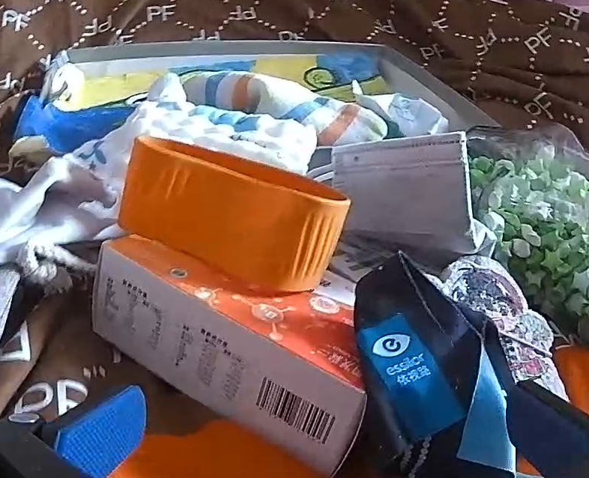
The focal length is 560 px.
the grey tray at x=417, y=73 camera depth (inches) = 21.2
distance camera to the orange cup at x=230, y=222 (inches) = 8.8
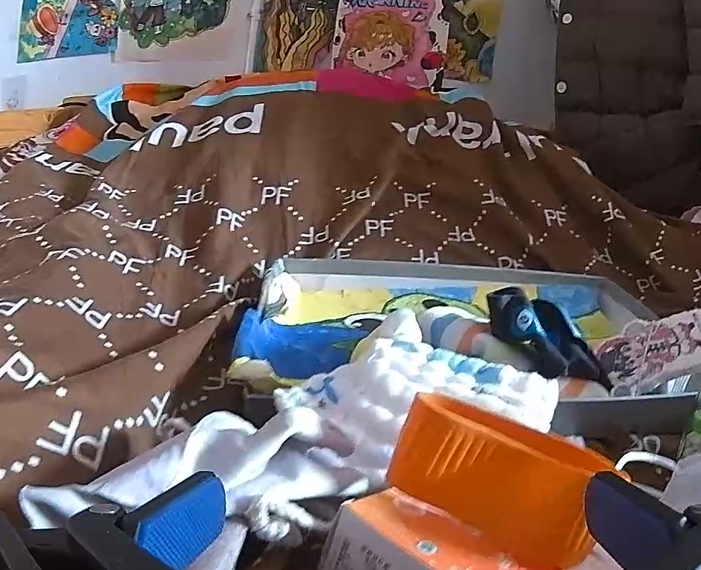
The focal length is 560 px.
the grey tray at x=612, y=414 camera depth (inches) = 12.8
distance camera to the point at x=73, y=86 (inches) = 42.2
